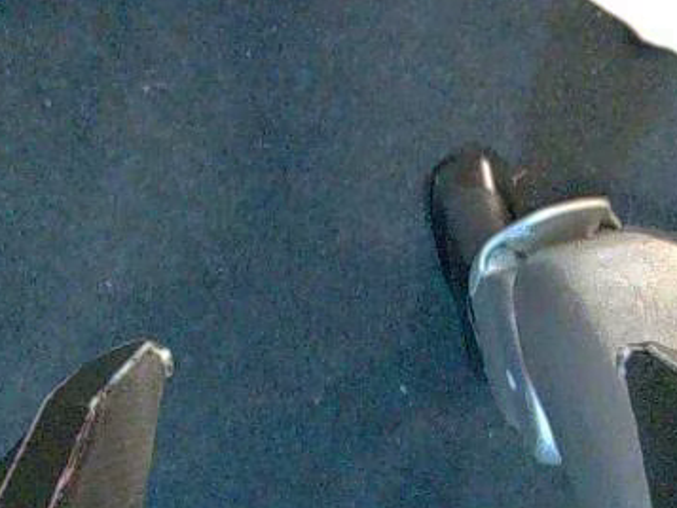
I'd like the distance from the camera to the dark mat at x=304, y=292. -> 64.2 cm
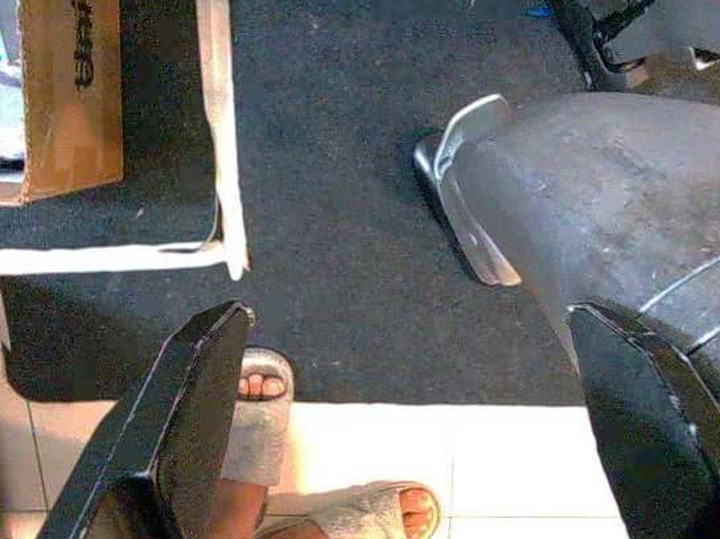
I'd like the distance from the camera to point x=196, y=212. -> 63.9 cm
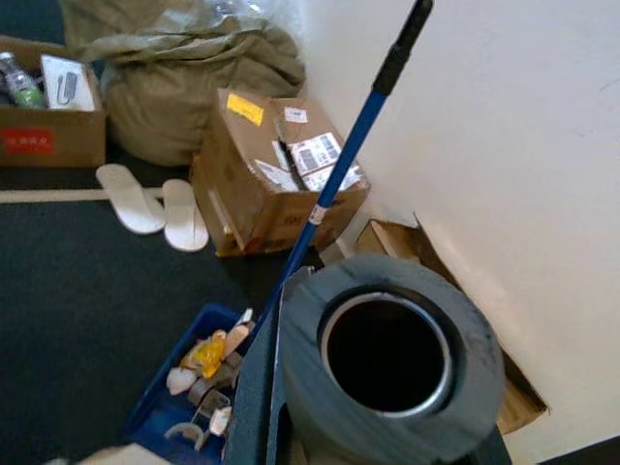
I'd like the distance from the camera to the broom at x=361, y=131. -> 45.9 cm
